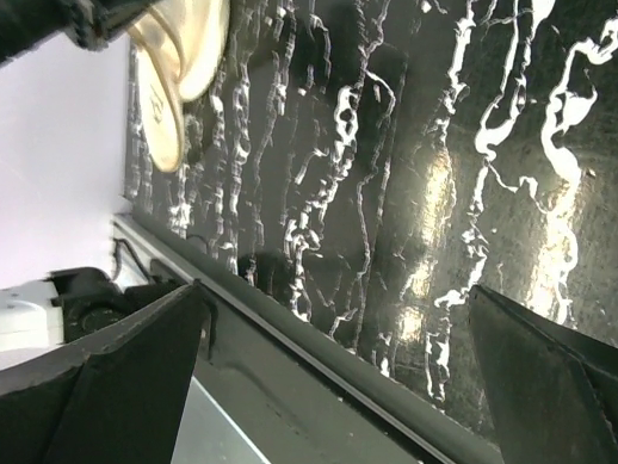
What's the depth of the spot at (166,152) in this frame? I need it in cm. I'd estimate 62.1 centimetres.
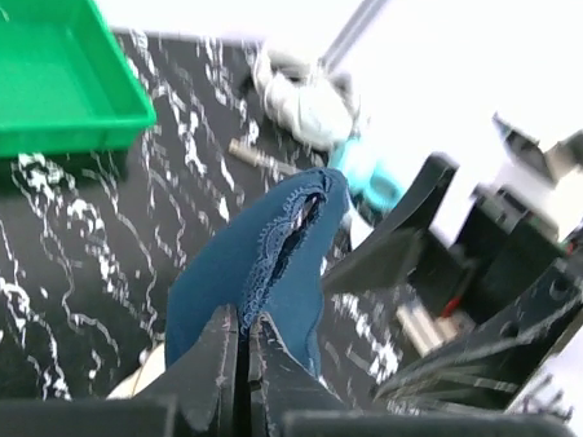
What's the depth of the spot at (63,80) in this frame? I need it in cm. I'd estimate 65.0 centimetres.
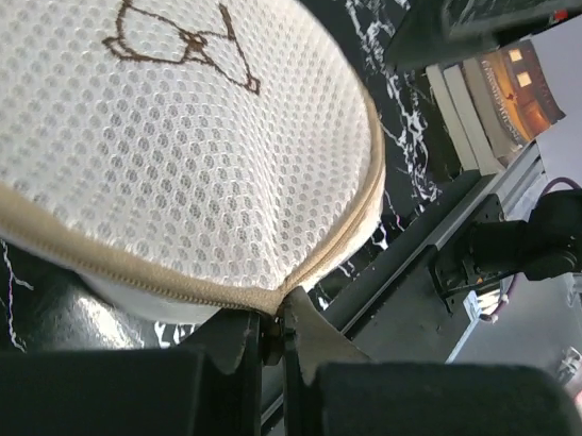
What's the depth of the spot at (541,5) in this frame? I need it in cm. I'd estimate 18.6 centimetres.
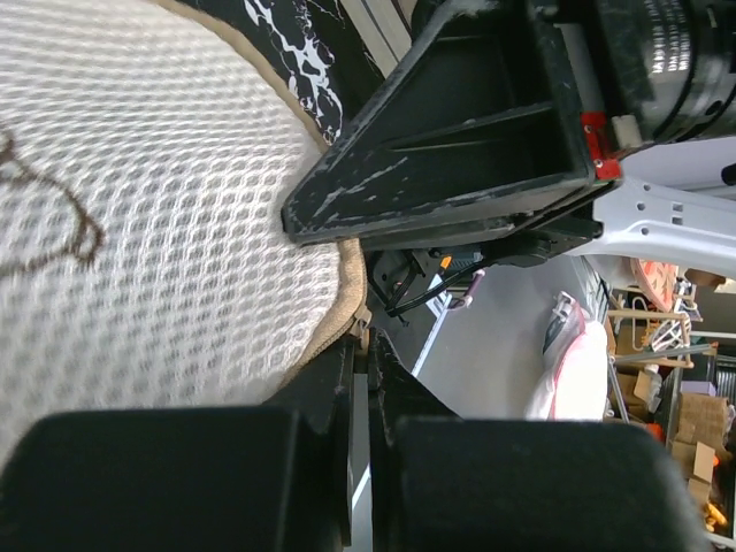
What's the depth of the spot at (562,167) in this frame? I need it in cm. I'd estimate 12.4 centimetres.
